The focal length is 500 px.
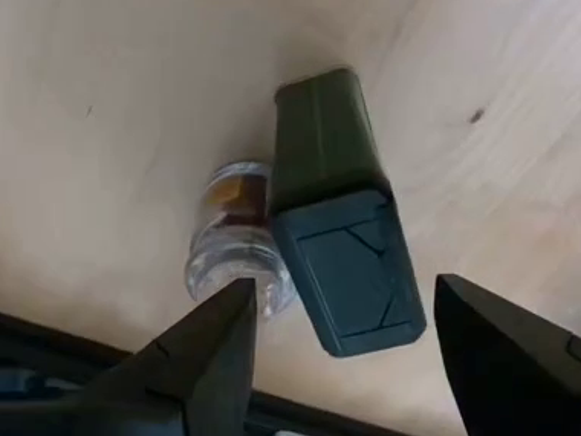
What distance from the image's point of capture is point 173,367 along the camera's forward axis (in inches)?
2.60

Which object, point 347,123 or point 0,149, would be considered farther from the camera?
point 0,149

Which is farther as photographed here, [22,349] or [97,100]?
[22,349]

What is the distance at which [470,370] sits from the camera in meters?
0.086

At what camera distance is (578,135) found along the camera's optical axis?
19.1 centimetres

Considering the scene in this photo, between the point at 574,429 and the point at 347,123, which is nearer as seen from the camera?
the point at 574,429

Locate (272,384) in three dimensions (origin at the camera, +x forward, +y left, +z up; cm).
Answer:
(27.7, 1.0, -9.2)

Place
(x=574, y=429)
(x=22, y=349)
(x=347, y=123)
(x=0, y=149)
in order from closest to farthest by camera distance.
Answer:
1. (x=574, y=429)
2. (x=347, y=123)
3. (x=0, y=149)
4. (x=22, y=349)

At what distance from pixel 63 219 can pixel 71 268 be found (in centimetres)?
2.8

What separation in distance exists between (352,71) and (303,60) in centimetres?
1.8

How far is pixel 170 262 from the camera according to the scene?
0.229 m

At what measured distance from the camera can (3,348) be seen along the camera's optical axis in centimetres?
24.1

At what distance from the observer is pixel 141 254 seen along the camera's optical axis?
8.91 inches

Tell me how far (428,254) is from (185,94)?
0.415ft

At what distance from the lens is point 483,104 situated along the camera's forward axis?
0.606ft

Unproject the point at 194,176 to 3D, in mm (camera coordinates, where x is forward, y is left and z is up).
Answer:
(203, 39, 17)

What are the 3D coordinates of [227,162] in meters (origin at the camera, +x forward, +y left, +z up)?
(0.199, 0.025, 0.022)

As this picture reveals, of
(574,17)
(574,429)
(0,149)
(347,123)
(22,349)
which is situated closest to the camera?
(574,429)

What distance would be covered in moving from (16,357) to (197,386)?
0.219m

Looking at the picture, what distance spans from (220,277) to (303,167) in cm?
5.3

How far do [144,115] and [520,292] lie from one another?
0.189 meters

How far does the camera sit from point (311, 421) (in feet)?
0.926

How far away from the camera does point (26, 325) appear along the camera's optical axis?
0.250 metres
